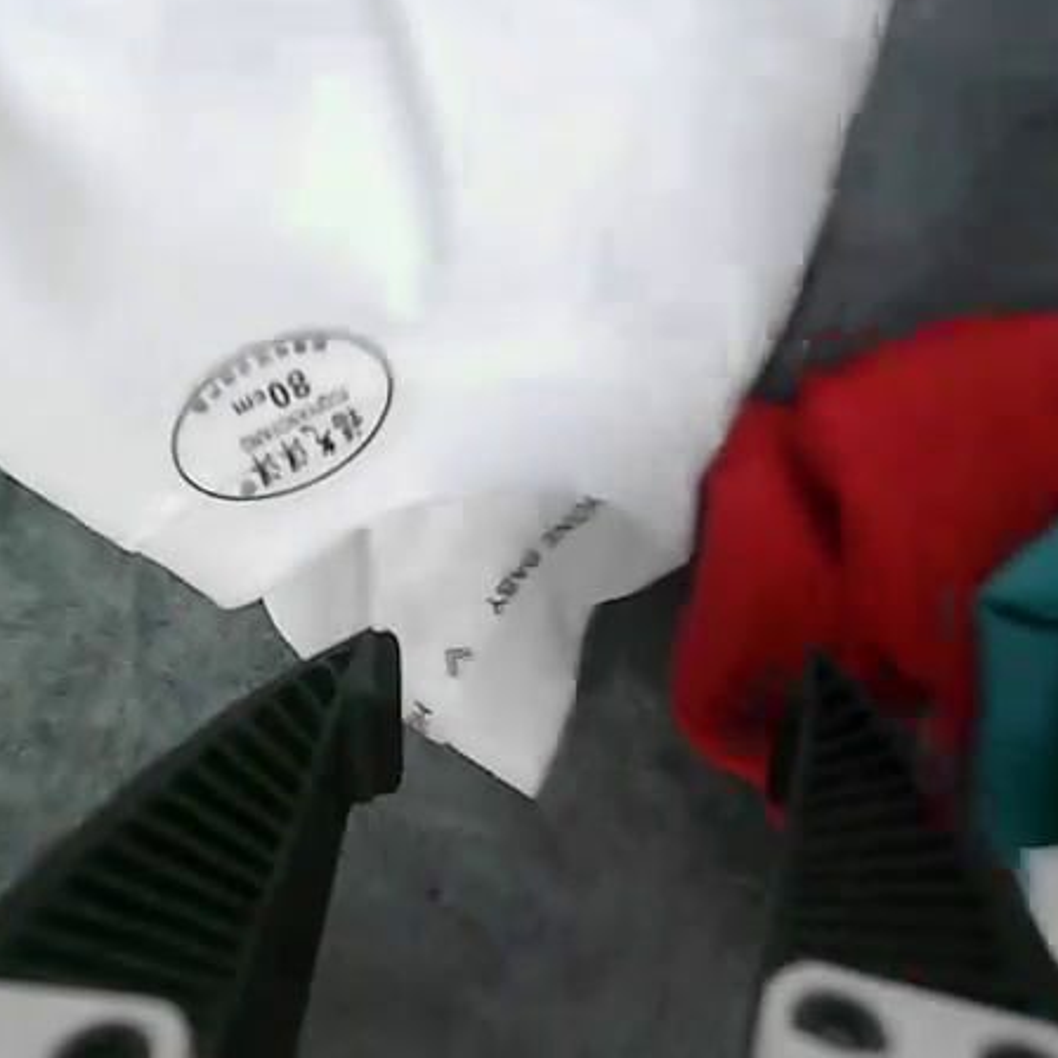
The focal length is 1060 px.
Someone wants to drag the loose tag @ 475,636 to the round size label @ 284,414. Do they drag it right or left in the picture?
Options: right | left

left

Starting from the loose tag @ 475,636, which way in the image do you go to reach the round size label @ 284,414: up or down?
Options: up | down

up

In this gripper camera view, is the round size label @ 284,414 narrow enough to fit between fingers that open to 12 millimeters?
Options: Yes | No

No

